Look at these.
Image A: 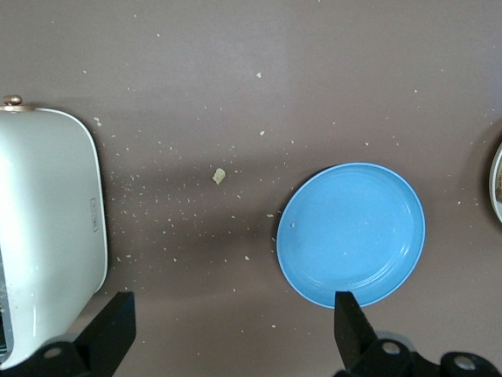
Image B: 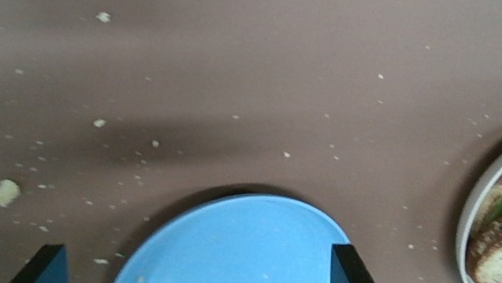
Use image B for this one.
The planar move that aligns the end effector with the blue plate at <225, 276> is 7 millimeters right and 104 millimeters down.
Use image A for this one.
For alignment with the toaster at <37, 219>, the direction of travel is left.
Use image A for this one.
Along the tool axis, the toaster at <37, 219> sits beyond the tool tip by 100 millimeters.
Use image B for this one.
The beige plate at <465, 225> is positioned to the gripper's right.
